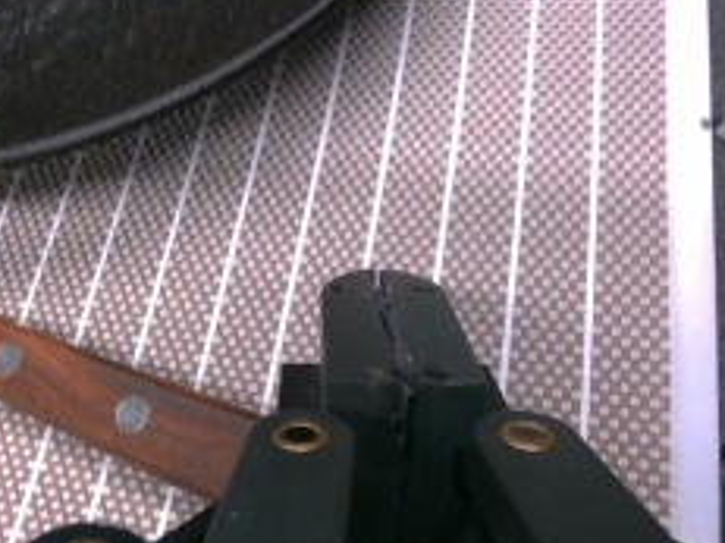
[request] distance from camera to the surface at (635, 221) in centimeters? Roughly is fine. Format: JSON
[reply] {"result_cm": 12}
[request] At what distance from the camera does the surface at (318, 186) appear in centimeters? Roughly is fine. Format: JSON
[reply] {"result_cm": 13}
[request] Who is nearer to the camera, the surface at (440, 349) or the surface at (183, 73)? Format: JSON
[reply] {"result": "surface at (440, 349)"}
